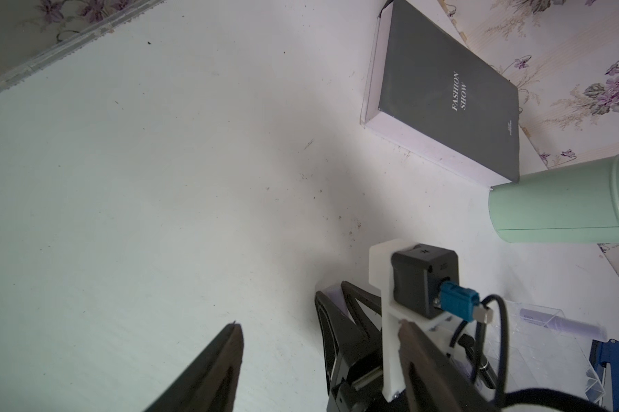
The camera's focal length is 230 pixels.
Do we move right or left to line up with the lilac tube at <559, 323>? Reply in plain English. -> Right, judging by the image.
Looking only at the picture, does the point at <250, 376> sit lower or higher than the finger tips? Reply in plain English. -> The point at <250, 376> is lower in the picture.
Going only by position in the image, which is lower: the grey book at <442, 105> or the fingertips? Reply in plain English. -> The fingertips are lower in the image.
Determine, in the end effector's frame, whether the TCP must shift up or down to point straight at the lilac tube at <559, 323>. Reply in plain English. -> You'd move down.
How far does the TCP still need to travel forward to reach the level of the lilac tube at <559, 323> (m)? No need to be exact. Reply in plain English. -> 0.14 meters along the approach axis.
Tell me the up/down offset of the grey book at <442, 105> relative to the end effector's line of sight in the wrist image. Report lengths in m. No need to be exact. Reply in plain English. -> Shift 0.06 meters up to line up.
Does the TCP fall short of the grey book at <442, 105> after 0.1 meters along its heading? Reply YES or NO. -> YES.
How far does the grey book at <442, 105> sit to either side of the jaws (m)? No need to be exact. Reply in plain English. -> 0.16 meters to the right, roughly.
